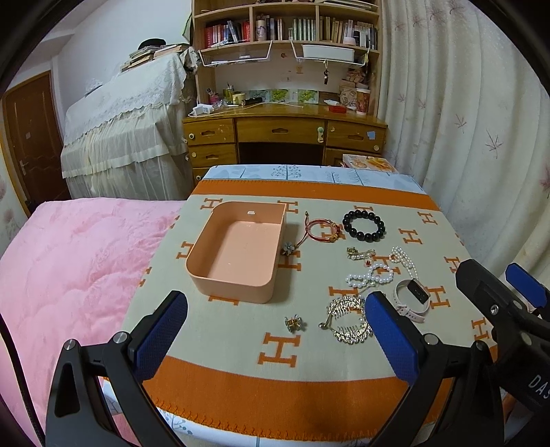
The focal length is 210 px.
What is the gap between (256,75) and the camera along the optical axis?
1253 millimetres

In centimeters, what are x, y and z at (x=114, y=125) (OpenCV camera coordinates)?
(-113.7, -77.2, 103.9)

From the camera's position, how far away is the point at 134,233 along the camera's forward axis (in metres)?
0.593

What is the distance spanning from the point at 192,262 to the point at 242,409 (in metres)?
0.218

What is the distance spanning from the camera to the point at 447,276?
29.1 cm

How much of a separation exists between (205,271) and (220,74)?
5.283ft

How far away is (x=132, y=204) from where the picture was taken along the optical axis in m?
0.726

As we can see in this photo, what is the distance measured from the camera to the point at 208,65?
3.269ft

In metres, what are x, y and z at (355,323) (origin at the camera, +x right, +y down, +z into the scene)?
(0.111, 0.122, 0.254)

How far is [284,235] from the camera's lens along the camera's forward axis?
0.388m

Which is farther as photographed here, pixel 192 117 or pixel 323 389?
pixel 192 117

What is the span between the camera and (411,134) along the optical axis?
0.772 meters

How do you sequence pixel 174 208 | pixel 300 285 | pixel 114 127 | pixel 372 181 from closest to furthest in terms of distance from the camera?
1. pixel 300 285
2. pixel 372 181
3. pixel 174 208
4. pixel 114 127

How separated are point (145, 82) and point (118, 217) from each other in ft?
3.347

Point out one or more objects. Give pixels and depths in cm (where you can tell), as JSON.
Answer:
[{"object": "floral curtain", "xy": [463, 120]}, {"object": "orange-and-beige H-pattern cloth", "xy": [278, 347], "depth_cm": 23.7}, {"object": "small gold brooch", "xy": [294, 324], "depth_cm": 25.4}, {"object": "black bead bracelet", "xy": [364, 225]}, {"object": "pearl necklace", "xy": [377, 273]}, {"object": "red cord bracelet", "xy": [321, 229]}]

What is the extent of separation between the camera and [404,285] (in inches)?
11.41

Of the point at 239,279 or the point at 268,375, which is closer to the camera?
the point at 268,375

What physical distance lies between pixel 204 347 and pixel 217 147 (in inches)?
45.78
